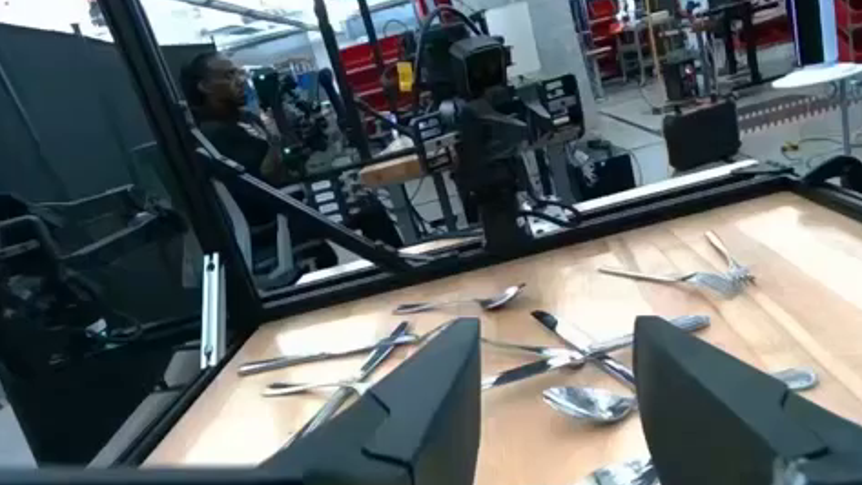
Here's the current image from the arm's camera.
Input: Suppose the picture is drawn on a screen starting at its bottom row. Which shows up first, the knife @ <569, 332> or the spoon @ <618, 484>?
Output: the spoon
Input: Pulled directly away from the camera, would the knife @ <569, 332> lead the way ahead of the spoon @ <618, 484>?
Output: yes
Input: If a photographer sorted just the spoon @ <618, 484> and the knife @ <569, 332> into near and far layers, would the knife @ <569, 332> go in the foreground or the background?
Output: the background
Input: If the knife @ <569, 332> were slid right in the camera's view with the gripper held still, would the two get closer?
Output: no
